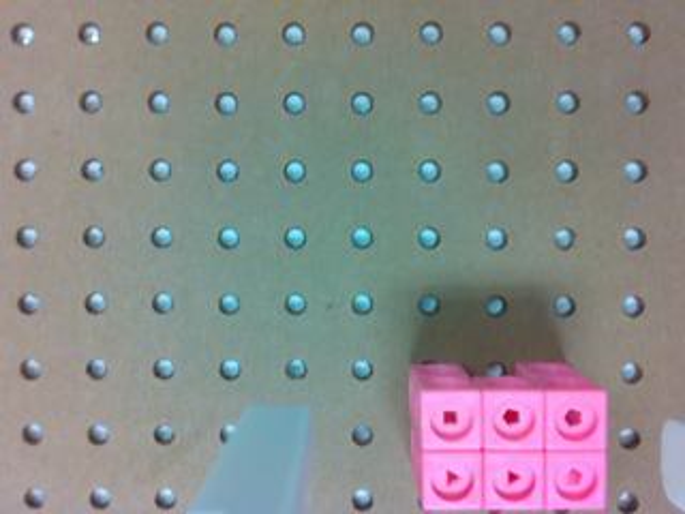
Question: checking depth order, the spot at pixel <384, 183> or the spot at pixel <422, 472> nearer the camera?
Answer: the spot at pixel <422, 472>

Question: I'm wondering how far the spot at pixel <422, 472> is from the spot at pixel <482, 135>. (in metres) A rough figure will do.
Answer: about 0.12 m

Question: Estimate how far from the lens the spot at pixel <412, 114> is. (in metres) A rough figure will do.
Answer: about 0.23 m

Question: Find the distance between the spot at pixel <230, 407> and the camera. (in metres) A rough figure will do.
Answer: about 0.24 m

Question: Estimate the distance that separates the spot at pixel <230, 407> and the spot at pixel <416, 296>. (in metres) A rough figure will do.
Answer: about 0.08 m

